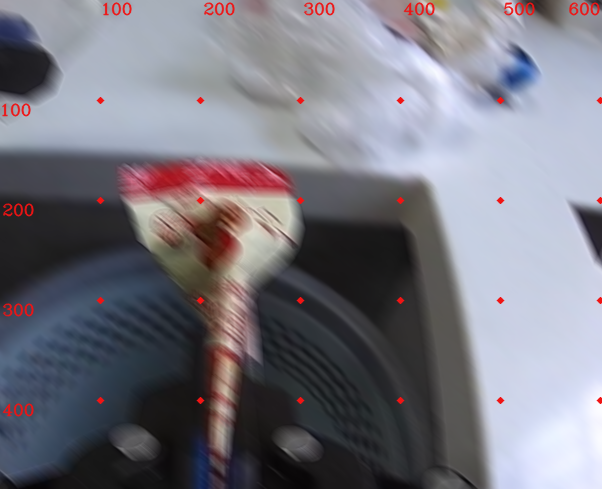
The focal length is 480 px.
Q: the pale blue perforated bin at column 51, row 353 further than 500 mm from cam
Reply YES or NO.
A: NO
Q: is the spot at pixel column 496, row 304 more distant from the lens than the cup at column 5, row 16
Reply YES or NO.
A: YES
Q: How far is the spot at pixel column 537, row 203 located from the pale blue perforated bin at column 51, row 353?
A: ~305 mm
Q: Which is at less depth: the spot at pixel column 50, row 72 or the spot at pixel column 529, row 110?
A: the spot at pixel column 50, row 72
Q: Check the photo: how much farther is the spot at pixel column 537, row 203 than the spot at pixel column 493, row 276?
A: ~40 mm
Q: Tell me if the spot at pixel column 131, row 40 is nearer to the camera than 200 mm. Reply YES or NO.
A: NO
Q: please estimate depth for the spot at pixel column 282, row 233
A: ~124 mm
